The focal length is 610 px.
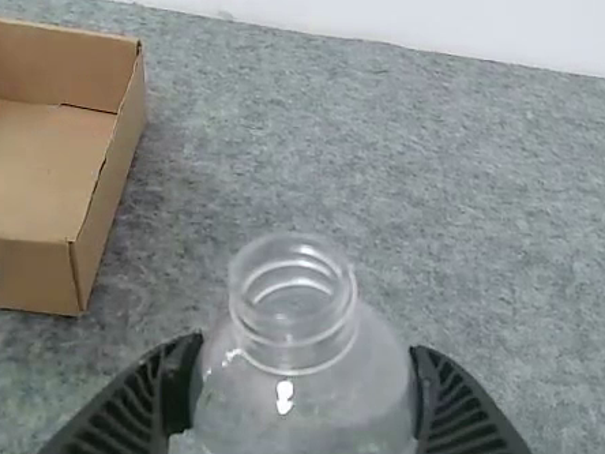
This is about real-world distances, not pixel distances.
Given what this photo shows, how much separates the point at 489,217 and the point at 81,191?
0.823 ft

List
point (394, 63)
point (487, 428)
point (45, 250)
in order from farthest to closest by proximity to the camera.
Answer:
point (394, 63) → point (45, 250) → point (487, 428)

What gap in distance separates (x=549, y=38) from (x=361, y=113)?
7.82 inches

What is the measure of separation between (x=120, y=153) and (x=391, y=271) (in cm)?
16.4

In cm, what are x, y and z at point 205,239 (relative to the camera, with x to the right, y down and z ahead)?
(-5.4, 0.7, 34.0)

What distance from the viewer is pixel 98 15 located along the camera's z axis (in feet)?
1.573

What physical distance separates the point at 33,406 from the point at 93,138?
174mm

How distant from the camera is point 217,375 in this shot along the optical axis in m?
0.107

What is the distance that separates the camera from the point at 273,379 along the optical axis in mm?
100

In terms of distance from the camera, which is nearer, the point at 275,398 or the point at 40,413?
the point at 275,398

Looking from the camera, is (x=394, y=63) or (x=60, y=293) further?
(x=394, y=63)

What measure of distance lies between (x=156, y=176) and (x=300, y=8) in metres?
0.222

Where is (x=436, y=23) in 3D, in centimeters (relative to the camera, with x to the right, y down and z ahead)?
(11.2, -17.0, 51.7)

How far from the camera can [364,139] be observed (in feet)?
1.405

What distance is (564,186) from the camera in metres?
0.434

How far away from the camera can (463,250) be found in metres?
0.373

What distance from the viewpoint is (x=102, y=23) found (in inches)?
18.60

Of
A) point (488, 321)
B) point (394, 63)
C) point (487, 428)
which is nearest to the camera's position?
point (487, 428)

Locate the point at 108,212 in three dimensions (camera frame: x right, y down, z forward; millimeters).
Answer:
(-101, -8, 319)

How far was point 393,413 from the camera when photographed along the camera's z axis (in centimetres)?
10.3

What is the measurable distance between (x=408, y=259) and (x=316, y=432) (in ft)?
0.866

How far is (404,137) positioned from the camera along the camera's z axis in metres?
0.439

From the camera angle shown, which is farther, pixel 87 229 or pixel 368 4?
pixel 368 4
